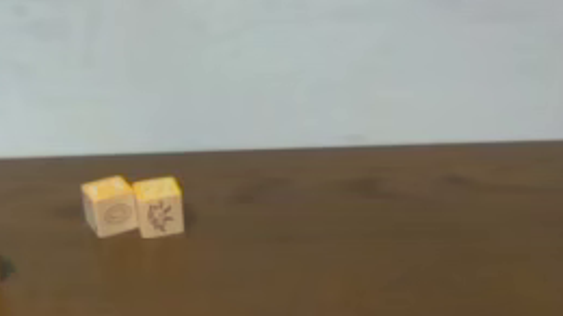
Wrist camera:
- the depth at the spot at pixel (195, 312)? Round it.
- 0.40 metres
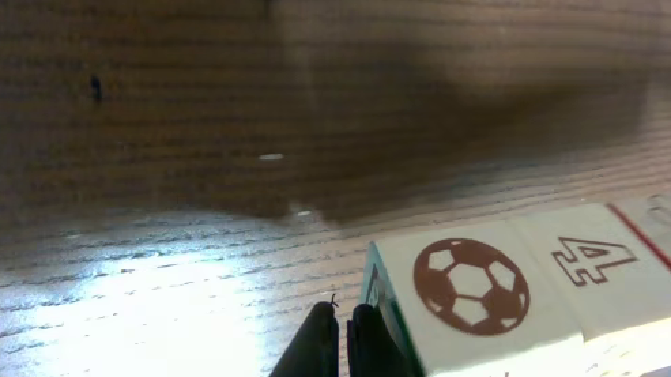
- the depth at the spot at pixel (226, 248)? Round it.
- 0.11 metres
